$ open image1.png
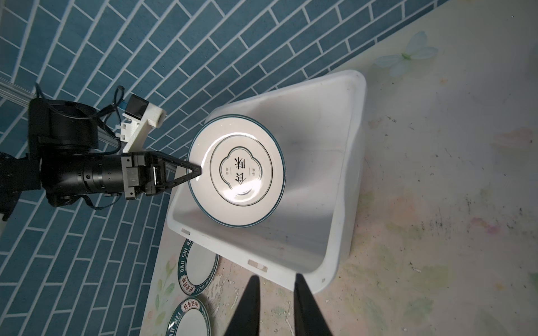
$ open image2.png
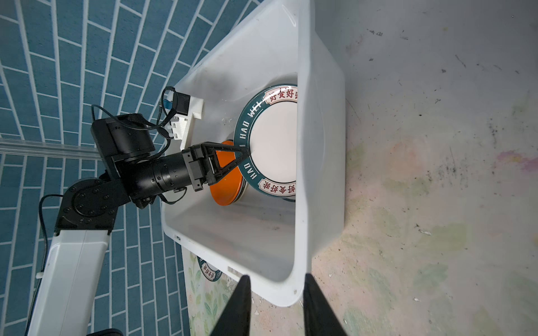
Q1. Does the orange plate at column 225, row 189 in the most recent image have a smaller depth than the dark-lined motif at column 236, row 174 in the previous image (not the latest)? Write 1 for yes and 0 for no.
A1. 0

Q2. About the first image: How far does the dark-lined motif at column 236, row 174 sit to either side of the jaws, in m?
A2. Left 0.060 metres.

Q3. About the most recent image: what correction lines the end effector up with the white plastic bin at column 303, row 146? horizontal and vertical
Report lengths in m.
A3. Right 0.030 metres, up 0.030 metres.

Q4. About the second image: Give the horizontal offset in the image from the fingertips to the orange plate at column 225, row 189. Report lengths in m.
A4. Left 0.113 metres.

